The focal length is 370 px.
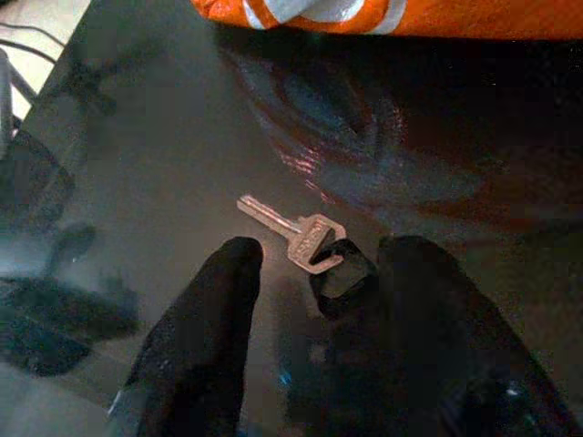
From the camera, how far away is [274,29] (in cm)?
18.7

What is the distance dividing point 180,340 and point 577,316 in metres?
0.122

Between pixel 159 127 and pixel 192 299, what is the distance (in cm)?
13.0

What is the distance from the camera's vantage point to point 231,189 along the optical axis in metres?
0.160

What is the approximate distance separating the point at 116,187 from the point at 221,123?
2.29 inches

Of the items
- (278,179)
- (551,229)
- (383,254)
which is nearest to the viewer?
(383,254)

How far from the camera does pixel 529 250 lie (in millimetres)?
127

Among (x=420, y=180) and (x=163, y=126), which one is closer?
(x=420, y=180)

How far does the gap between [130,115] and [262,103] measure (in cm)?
6.9

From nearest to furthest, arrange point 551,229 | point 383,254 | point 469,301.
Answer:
point 469,301
point 383,254
point 551,229

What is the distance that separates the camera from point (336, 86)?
0.558 feet

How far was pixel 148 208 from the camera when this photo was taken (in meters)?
0.165

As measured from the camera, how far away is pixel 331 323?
0.130m

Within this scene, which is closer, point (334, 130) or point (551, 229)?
point (551, 229)

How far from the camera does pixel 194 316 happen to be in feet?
0.223

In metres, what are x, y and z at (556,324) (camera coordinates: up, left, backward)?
(-0.036, -0.084, -0.117)

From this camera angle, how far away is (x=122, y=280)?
15.4 cm

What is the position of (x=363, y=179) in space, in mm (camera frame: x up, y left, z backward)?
(13, -30, -153)

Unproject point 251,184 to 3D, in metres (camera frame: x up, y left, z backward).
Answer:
(0.012, 0.017, -0.158)

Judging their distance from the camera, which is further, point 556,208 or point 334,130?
point 334,130

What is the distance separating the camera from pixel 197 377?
5.9 cm

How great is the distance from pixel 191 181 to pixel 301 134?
54mm

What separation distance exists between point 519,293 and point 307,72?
128 millimetres
